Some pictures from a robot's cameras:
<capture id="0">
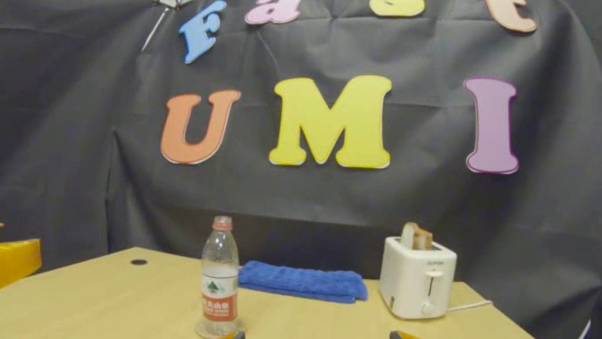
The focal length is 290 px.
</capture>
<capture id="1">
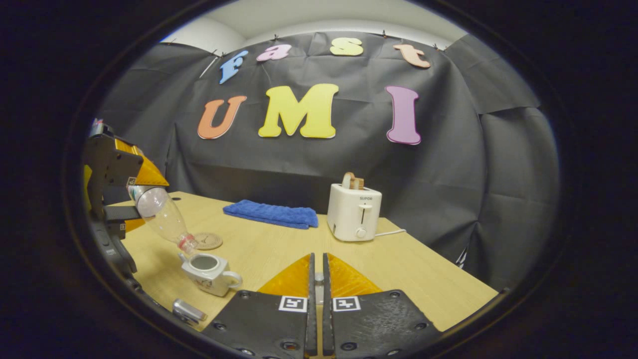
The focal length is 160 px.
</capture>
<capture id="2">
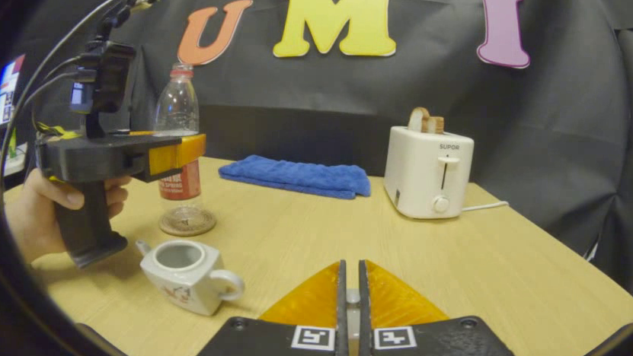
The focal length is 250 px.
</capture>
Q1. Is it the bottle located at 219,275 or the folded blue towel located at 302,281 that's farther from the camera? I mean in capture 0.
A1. The folded blue towel

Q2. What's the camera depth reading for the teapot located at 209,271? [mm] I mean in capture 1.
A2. Roughly 157 millimeters

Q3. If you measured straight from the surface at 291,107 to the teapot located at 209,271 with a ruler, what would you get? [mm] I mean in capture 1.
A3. Roughly 767 millimeters

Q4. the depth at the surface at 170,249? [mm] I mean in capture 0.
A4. Roughly 963 millimeters

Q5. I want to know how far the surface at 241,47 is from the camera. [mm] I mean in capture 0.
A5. Roughly 1036 millimeters

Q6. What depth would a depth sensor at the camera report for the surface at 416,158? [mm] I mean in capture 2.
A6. Roughly 400 millimeters

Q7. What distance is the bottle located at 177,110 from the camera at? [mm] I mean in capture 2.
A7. Roughly 272 millimeters

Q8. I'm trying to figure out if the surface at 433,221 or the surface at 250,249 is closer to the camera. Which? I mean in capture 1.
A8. The surface at 250,249

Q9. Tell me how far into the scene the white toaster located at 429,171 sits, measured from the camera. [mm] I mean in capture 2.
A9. Roughly 395 millimeters

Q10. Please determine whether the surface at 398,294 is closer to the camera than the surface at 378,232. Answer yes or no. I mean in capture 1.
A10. Yes

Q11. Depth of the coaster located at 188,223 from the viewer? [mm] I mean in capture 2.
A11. Roughly 329 millimeters

